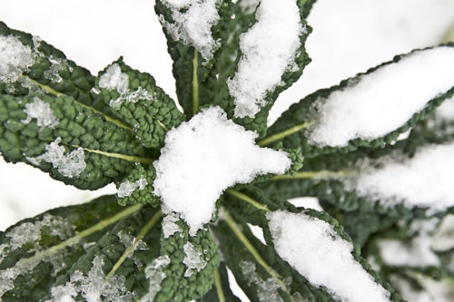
I'd like to know the width of the narrow elongated leaf at 137,102. No need to be exact. Answer: 3 cm
From the camera, how far is the pale green stem at 85,233? No need to be exact. Answer: 59 cm
From the camera, how far is the white snow pile at 210,165? No need to be exact. Answer: 54 cm
